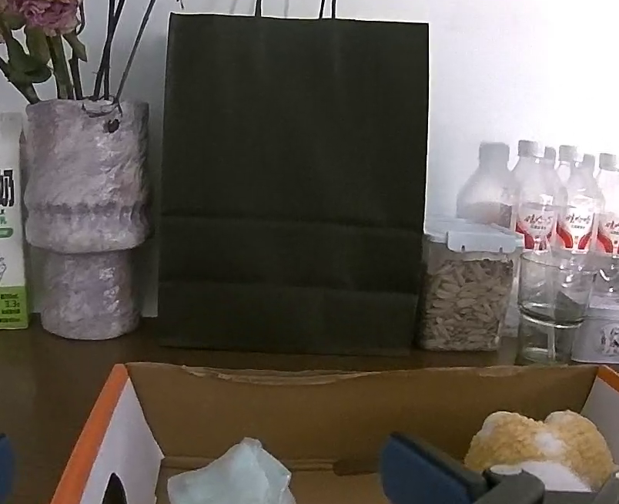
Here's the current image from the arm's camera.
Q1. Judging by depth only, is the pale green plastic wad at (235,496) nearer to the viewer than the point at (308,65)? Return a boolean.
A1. True

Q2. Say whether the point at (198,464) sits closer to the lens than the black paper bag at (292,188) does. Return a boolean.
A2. True

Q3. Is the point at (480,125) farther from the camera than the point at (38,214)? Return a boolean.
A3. True

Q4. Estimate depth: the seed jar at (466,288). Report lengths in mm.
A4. 581 millimeters

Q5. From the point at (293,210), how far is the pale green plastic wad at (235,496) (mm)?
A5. 343 millimeters

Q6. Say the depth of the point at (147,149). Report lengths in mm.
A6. 584 millimeters

